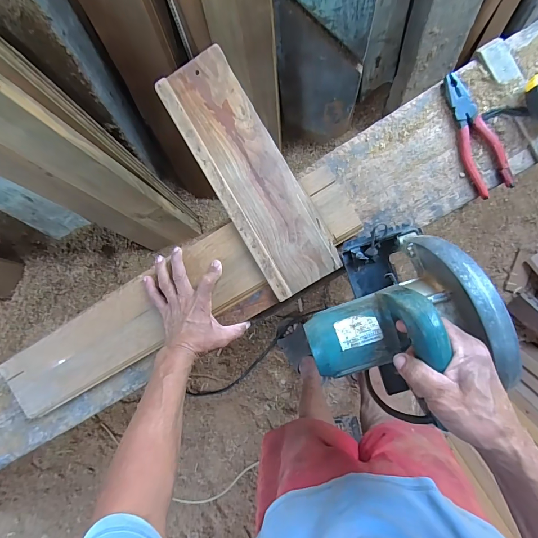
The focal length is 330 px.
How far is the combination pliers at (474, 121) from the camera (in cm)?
51.1
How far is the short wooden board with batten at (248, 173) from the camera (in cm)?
53.0
